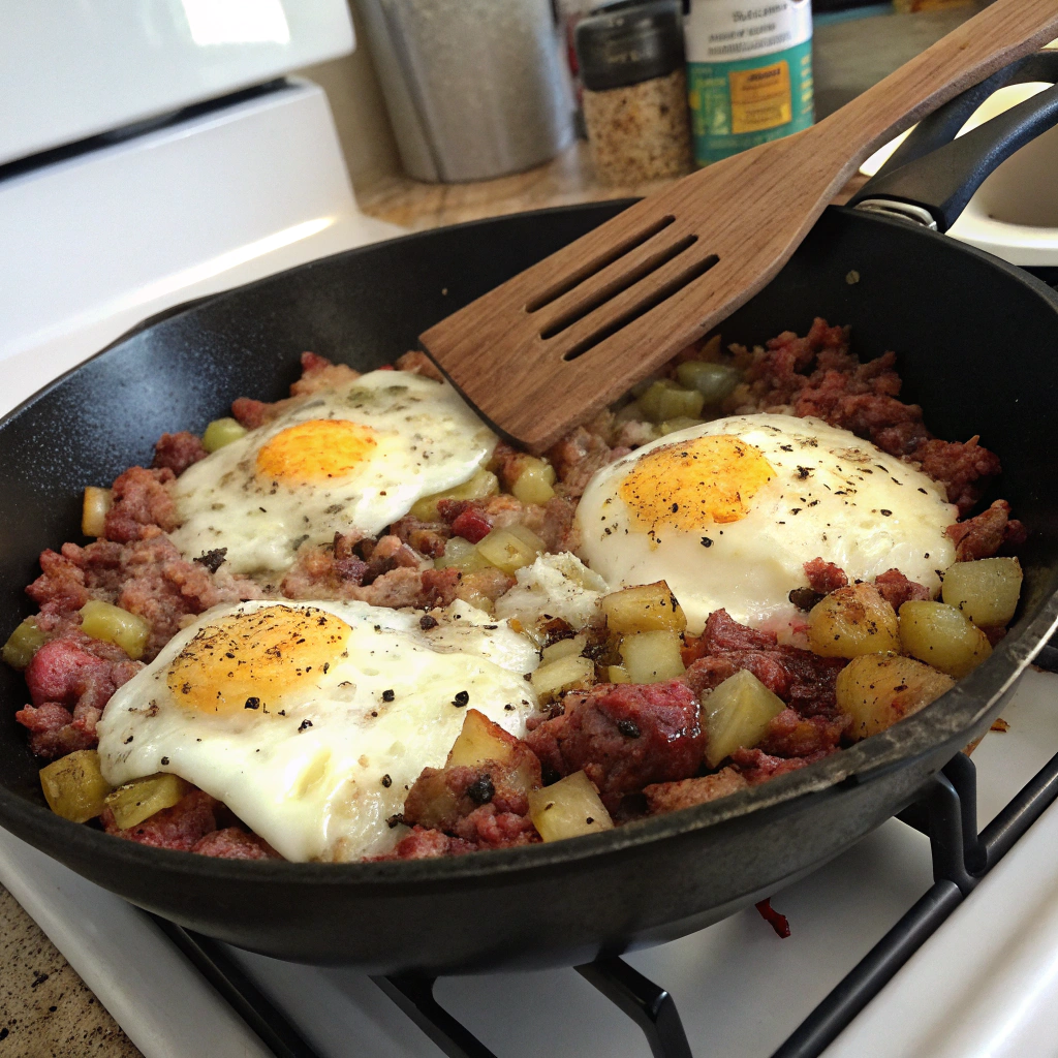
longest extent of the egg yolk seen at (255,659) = 1.7 inches
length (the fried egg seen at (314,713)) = 3.8 inches
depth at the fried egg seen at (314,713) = 13.0 inches
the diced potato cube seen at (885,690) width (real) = 0.9 inches
